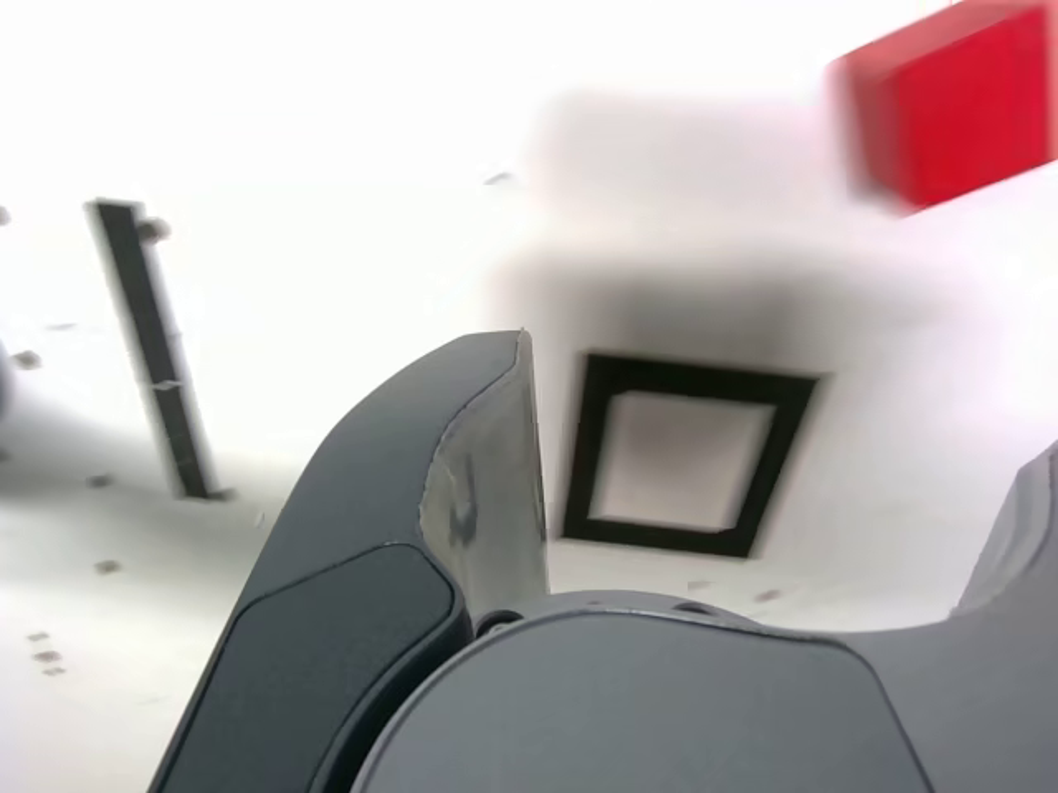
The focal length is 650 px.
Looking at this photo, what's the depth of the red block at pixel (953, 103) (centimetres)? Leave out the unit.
16.6
